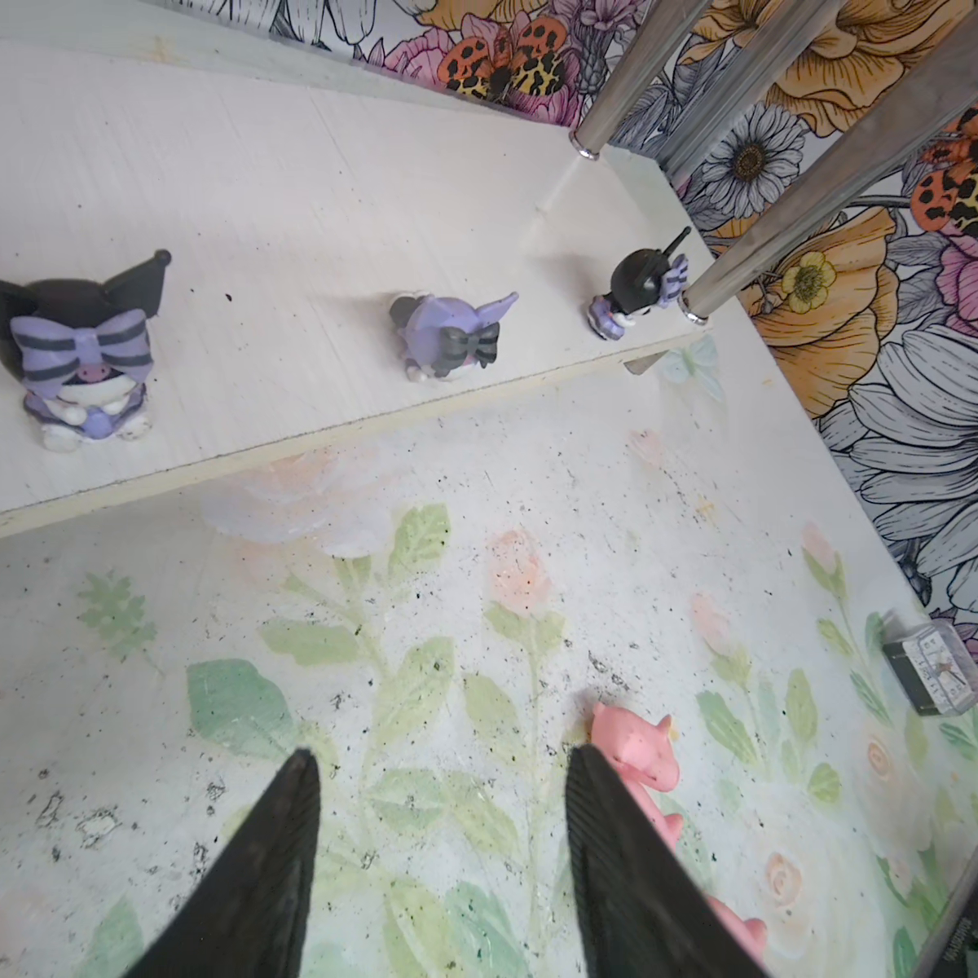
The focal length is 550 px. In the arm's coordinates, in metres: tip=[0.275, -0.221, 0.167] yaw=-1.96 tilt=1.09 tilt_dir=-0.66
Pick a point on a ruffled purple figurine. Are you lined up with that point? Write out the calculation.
Ruffled purple figurine: at (447, 331)
Going straight down, the gripper lands at: (258, 820)
Error right in the image ≈ 0.027 m
Error up in the image ≈ 0.156 m
Image right, in the arm's axes = (cos(yaw), sin(yaw)) = (cos(-1.96), sin(-1.96)) = (-0.379, -0.925)
Image up, in the arm's axes = (-sin(yaw), cos(yaw)) = (0.925, -0.379)
Move = error right × image right + error up × image up = 0.027 × (-0.379, -0.925) + 0.156 × (0.925, -0.379) = (0.134, -0.084) m
New position = tip + move = (0.275, -0.221) + (0.134, -0.084) = (0.409, -0.305) m
Length of the move = √(0.134² + (-0.084)²) = 0.158 m
Lined up (within 0.02 m)? 0.158 ≥ 0.02, so no
